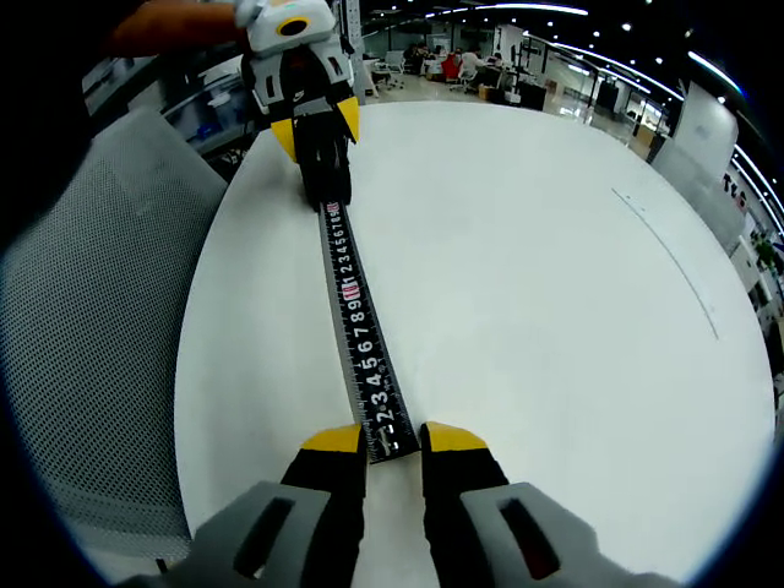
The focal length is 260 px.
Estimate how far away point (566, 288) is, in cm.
17.5
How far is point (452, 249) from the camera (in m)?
0.198
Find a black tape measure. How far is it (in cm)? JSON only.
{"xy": [371, 382], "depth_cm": 12.8}
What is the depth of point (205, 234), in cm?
25.4
